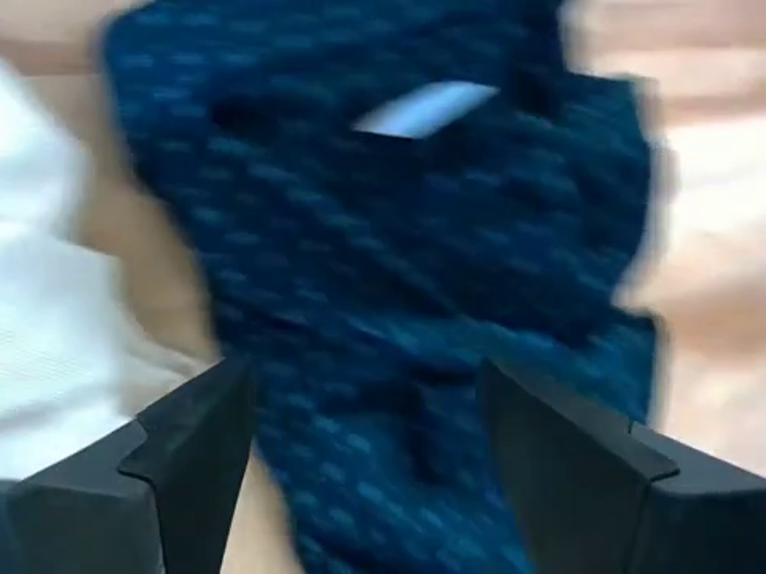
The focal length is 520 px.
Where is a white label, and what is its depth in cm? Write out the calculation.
Pixel: (412, 117)
Edge pixels: (418, 90), (436, 130)
Size in pixels = sqrt((436 - 418)**2 + (130 - 90)**2) = 44 px
Physical size ~ 2.0 cm
Distance = focal length * physical size / size in pixels = 520 * 2.0 / 44 = 23.6 cm
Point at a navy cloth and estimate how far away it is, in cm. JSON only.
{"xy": [409, 257], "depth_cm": 23.2}
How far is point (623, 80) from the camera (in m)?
0.270
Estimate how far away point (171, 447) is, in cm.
6.5
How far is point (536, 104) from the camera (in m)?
0.256
